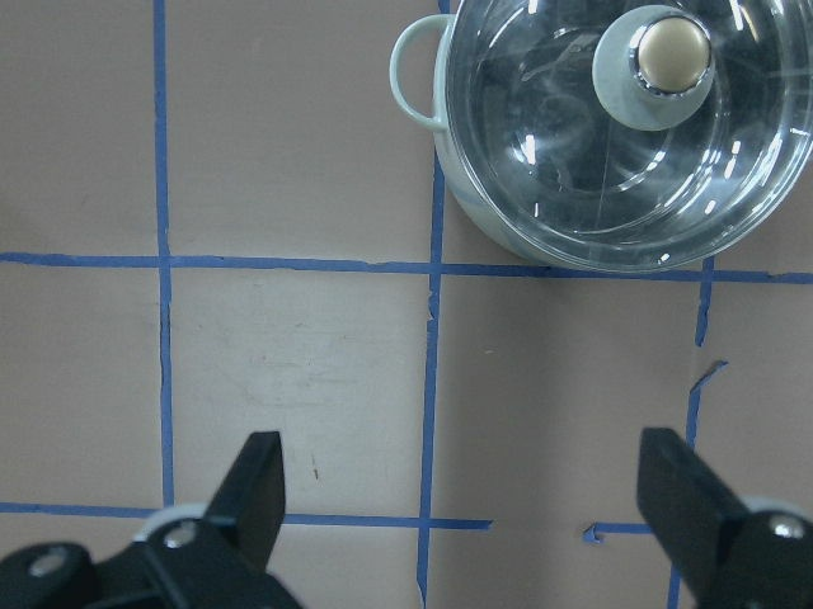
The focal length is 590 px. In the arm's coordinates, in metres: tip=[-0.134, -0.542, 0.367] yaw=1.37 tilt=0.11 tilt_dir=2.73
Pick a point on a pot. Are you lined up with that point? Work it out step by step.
Pot: at (619, 136)
Where the gripper would land: (430, 304)
Error right in the picture ≈ 0.141 m
Error up in the picture ≈ 0.130 m
Picture right, in the arm's axes = (cos(yaw), sin(yaw)) = (cos(1.37), sin(1.37)) = (0.199, 0.980)
Picture up, in the arm's axes = (-sin(yaw), cos(yaw)) = (-0.980, 0.199)
Move = error right · picture right + error up · picture up = 0.141 · (0.199, 0.980) + 0.130 · (-0.980, 0.199) = (-0.099, 0.164) m
Goal = tip + move = (-0.134, -0.542) + (-0.099, 0.164) = (-0.233, -0.378) m
Distance to move = √((-0.099)² + 0.164²) = 0.192 m
Lined up (within 0.02 m)? 0.192 ≥ 0.02, so no
